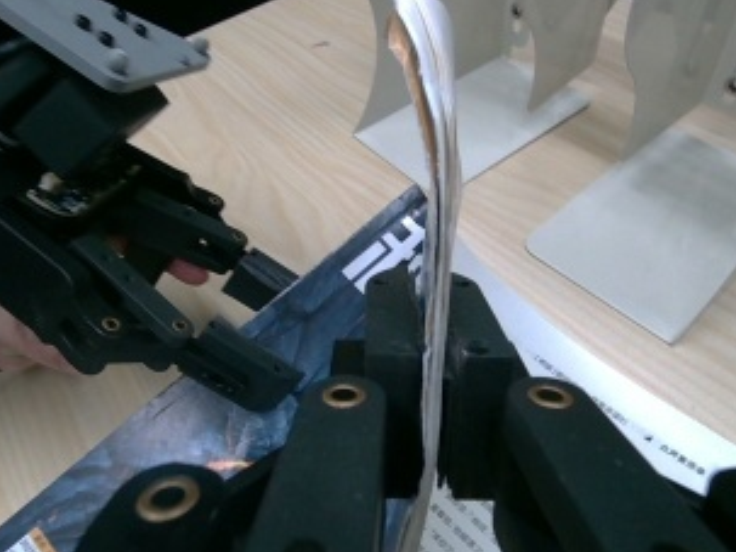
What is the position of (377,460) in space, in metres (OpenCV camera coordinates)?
(0.001, 0.021, 0.059)

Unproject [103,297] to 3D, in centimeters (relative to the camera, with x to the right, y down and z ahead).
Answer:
(-8.2, 0.7, 16.3)

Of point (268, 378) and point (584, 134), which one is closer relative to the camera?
point (268, 378)

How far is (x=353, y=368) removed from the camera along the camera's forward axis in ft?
0.298

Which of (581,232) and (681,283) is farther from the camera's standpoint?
(581,232)

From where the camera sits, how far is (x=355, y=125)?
0.355 meters

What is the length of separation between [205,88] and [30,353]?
278 mm

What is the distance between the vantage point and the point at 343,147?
0.341 meters

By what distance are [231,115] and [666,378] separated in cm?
31.8

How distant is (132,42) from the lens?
160 mm

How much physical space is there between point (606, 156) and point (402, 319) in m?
0.266

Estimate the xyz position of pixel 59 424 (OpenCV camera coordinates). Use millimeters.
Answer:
(-138, 67, 235)

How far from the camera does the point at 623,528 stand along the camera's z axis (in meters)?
0.048

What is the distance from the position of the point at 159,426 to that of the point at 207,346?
4.2 centimetres

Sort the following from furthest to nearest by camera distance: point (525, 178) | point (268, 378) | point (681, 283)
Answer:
point (525, 178)
point (681, 283)
point (268, 378)

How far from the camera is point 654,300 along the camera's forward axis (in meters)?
0.242

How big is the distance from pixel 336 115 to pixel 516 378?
31.5 cm

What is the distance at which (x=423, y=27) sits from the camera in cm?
7.8

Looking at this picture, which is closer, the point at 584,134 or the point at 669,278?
the point at 669,278

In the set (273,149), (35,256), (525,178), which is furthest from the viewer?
(273,149)

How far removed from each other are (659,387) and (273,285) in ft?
0.543

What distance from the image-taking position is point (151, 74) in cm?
15.8

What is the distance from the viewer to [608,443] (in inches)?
2.38
